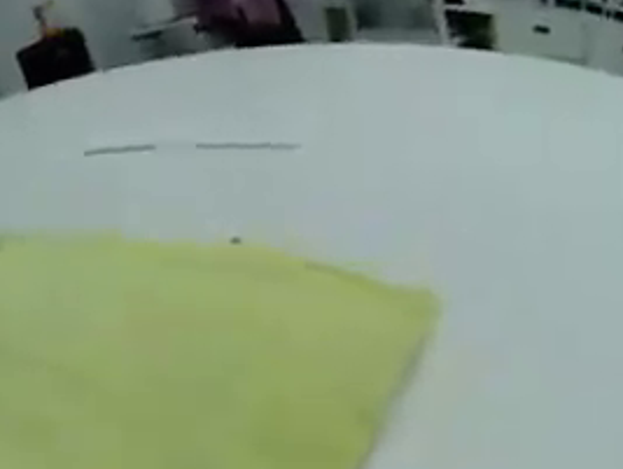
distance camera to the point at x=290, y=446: 18.6cm
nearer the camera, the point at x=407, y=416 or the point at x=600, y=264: The point at x=407, y=416
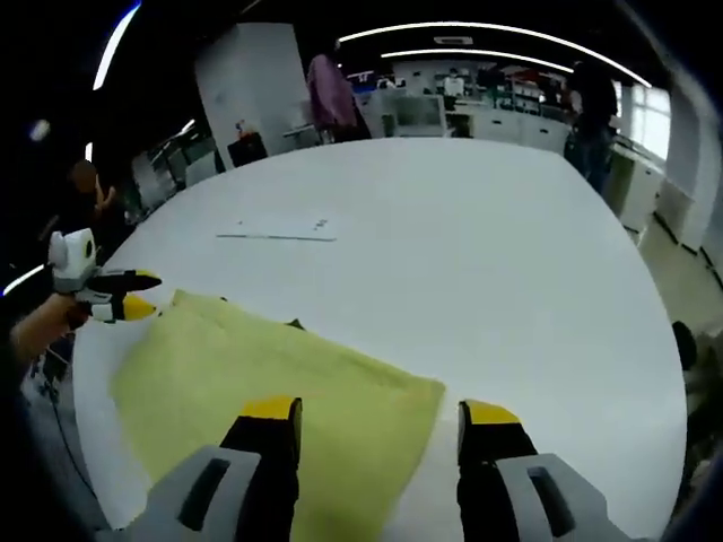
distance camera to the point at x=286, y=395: 15.7cm
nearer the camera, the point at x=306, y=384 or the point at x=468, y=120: The point at x=306, y=384
